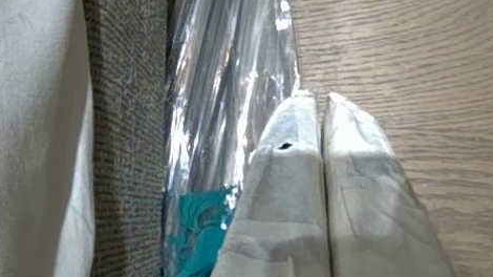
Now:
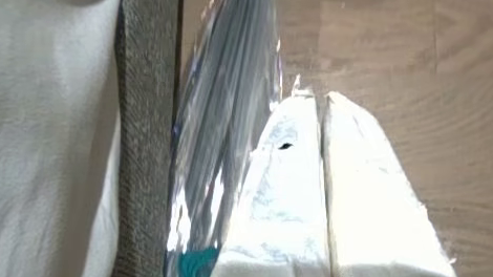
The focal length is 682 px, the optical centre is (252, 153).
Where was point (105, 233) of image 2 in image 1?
[77, 238]
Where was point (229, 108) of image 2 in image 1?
[231, 31]
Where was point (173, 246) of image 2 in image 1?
[172, 187]
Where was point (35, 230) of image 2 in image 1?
out of view
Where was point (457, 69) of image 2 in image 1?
out of view
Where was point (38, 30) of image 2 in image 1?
out of view
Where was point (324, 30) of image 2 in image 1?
out of view
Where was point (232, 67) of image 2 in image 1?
out of view
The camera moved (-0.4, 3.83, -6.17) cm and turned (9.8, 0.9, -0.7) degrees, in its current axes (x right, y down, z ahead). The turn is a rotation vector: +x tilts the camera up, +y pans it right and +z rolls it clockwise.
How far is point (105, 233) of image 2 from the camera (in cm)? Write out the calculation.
In image 1: (77, 238)
Lens distortion: small
Corrected for the turn = (77, 238) rotated by (-9.8, -0.9, 0.7) degrees = (57, 359)
Disparity in y = 359 - 233 = 126 px
Pixels from centre = 359 - 153 = 206 px
Depth = (focal length · move down - pixels from centre · move ahead) / disparity = (682 · 3.83 - 206 · (-6.17)) / 126 = (2612.06 - (-1271.02)) / 126 = 3883.08 / 126 = 30.8 cm
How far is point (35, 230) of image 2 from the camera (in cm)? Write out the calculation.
In image 1: out of view, so can't triangulate
Depth by eye ≈ 21.8 cm
